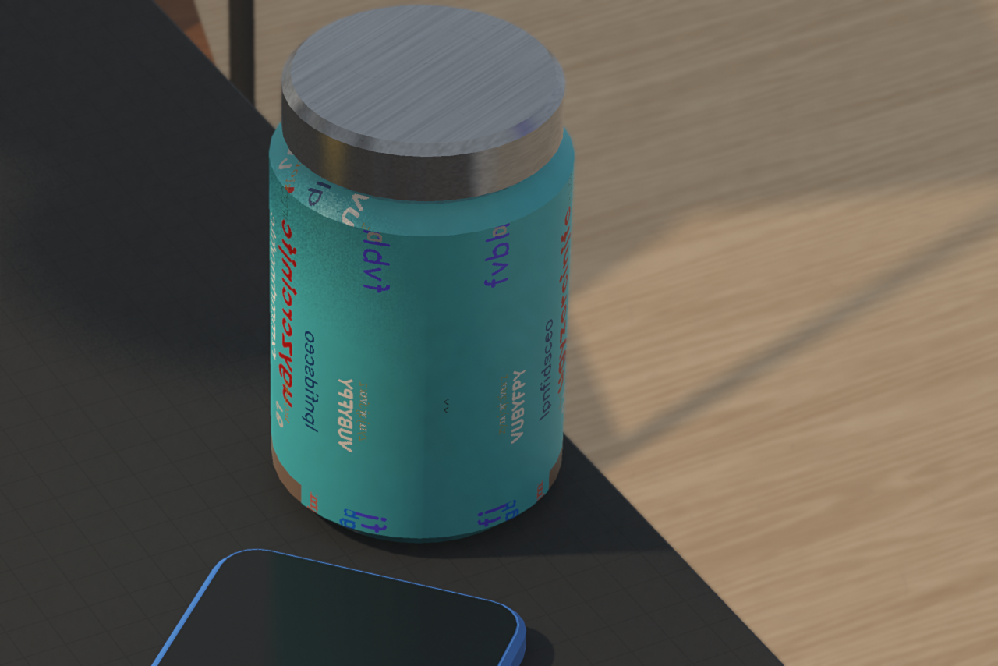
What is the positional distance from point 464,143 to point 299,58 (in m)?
0.047

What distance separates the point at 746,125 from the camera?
228.5cm

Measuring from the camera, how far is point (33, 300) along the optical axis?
0.999m

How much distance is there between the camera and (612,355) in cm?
210.2

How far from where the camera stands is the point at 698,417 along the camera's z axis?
206.0 cm

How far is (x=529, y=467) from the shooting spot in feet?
3.018

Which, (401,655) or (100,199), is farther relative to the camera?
(100,199)

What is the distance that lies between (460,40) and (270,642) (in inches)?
5.33

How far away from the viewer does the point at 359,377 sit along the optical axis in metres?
0.895

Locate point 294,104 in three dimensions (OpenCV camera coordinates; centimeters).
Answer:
(-4.3, -4.8, 87.7)

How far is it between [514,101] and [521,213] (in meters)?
0.023

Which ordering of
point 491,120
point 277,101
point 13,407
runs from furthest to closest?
point 277,101 → point 13,407 → point 491,120

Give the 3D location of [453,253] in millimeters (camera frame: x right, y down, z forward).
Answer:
(-10, -17, 874)

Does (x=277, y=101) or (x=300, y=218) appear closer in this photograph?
(x=300, y=218)

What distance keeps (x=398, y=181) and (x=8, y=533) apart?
12.9 cm

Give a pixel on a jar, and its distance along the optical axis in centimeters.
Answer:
[419, 272], 87.6 centimeters

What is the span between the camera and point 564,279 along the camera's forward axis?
90.6 cm

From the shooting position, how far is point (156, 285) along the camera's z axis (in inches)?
39.58
